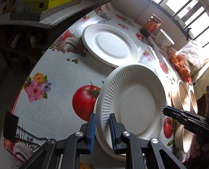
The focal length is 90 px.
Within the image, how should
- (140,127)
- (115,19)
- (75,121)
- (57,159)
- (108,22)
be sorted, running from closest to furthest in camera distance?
(57,159) < (75,121) < (140,127) < (108,22) < (115,19)

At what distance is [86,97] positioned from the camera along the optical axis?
0.530 feet

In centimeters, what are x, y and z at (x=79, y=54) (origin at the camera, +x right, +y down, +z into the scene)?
(-5.5, -6.8, 19.6)

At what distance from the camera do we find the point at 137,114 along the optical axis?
16.0 cm

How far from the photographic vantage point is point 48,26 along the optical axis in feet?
0.702

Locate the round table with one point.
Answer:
[60, 85]

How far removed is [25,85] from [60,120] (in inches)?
3.65

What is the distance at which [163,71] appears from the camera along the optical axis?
0.325 metres

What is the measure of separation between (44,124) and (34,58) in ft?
1.670

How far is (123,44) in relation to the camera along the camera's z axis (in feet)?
0.891

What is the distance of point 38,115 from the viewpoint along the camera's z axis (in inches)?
4.57

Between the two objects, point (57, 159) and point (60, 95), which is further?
point (60, 95)

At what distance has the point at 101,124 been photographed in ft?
0.363

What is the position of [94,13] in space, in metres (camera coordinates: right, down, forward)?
(-0.035, -0.284, 0.285)

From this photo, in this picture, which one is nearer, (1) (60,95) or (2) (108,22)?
(1) (60,95)

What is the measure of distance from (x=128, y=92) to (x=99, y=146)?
0.107 metres

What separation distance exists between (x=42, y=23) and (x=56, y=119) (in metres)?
0.302

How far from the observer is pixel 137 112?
162 mm
